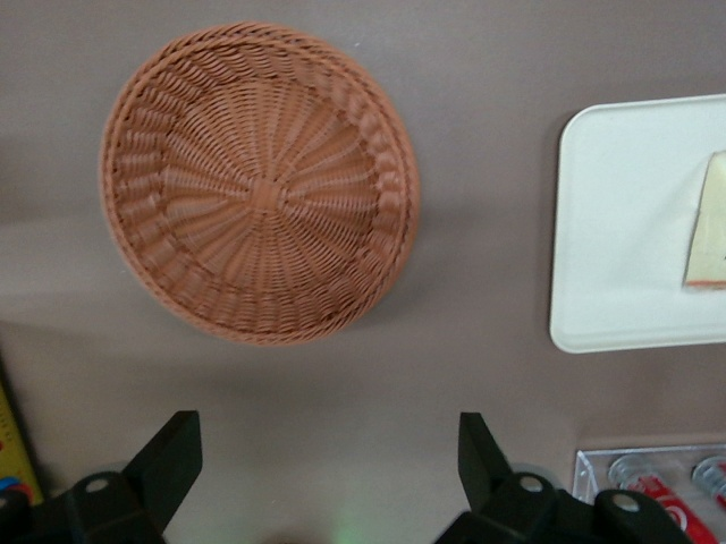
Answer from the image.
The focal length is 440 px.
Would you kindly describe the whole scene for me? A grey surface is seen from above, with an empty reddish-brown woven basket at the upper left and a white tray holding a pale wedge-shaped item at the right. Black gripper fingers reach in from the bottom edge. A clear container with red items sits at the lower right, and part of something yellow shows at the lower left.
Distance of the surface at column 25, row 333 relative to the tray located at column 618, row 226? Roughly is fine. roughly 68 centimetres
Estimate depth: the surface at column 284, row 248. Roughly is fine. About 46 centimetres.
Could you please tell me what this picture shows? It shows a round woven basket, part of a white tray with a pale wedge on it, and a clear container holding red items, all on a grey surface with two black gripper fingers in view.
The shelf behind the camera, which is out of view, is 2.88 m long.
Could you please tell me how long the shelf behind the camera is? 2.88 m
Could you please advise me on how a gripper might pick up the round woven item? Grip it gently by its rim, with one finger on each side of the wall.
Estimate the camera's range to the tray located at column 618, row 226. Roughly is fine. I'd estimate 46 centimetres.
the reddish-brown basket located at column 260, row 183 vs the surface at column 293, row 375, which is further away the surface at column 293, row 375
